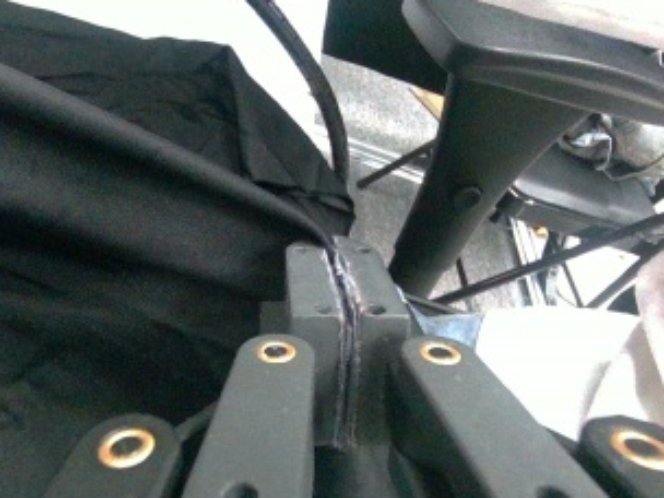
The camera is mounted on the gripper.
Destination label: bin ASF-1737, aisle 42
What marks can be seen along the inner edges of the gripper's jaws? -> There are rough, whitish scuffed streaks along the inner edges of the jaws.
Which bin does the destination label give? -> The label gives bin ASF-1737.
the spot near (x=531, y=60) further than 0.2 m from cam
Reply YES or NO. -> YES
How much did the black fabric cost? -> The photo can't show what the black fabric cost.
Using depth, how far is the spot near (x=531, y=60) from the black garment near (x=42, y=236)? Answer in a sentence. -> That's roughly 0.265 m.
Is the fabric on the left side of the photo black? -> Yes, it's black.
